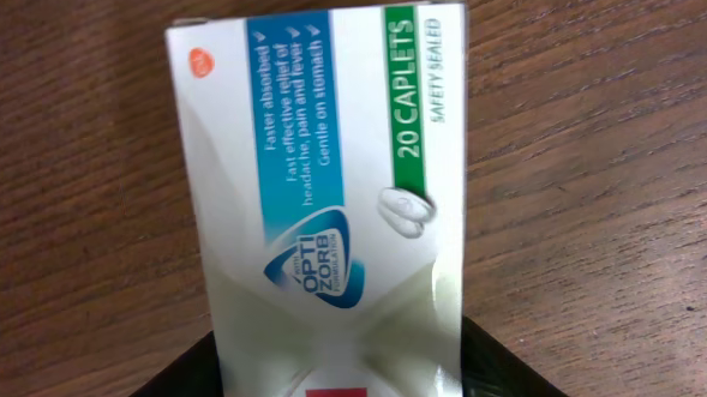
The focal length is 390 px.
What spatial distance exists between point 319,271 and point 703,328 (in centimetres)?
10.3

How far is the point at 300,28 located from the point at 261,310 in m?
0.049

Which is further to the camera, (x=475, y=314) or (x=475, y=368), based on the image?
(x=475, y=314)

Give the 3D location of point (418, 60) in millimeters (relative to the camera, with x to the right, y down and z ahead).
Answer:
(10, -22, 63)

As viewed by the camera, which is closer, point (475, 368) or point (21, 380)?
point (475, 368)

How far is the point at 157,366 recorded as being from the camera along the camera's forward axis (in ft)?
0.359

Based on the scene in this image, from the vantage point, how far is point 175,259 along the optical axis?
0.342 ft

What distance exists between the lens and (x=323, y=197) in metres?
0.067

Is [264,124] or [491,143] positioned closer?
[264,124]

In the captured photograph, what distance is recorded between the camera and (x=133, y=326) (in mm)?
108

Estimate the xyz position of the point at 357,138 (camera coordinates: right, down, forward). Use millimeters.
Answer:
(1, -10, 65)

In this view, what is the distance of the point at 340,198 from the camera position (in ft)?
0.220

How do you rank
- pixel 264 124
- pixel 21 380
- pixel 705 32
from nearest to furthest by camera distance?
pixel 264 124
pixel 705 32
pixel 21 380

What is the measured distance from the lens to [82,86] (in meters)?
0.099

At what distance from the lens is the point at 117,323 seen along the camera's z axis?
10.8 centimetres

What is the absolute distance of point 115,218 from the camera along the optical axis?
0.103 metres

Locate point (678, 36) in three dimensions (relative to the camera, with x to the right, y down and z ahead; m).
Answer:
(0.075, -0.038, 0.090)

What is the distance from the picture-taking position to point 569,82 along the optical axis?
9.3cm

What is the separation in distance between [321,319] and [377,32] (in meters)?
0.050

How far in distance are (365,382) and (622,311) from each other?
0.073 m

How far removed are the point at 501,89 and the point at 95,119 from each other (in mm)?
103

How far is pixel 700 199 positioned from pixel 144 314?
14.7 centimetres

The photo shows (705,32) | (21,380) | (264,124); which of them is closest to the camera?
(264,124)
